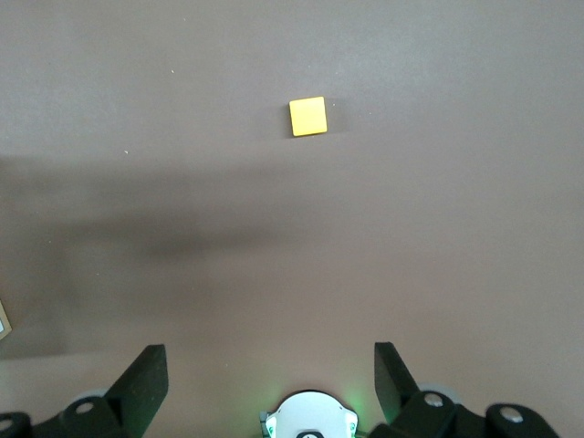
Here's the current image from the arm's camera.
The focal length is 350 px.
The lateral and vertical move bringing the gripper in line with the block seen at (308, 116) is 4 cm to the right and 17 cm up.
In the gripper's forward direction, the gap from the tips to the block seen at (308, 116) measures 38 cm.
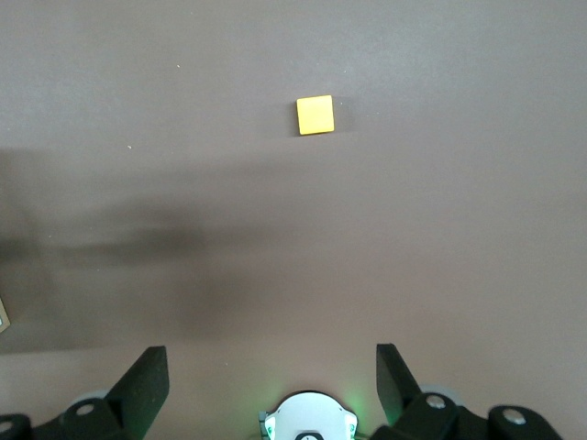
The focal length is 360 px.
The lateral and vertical move bringing the gripper in line with the block seen at (314, 114) is 4 cm to the right and 17 cm up.
In the gripper's forward direction, the gap from the tips to the block seen at (314, 114) measures 38 cm.
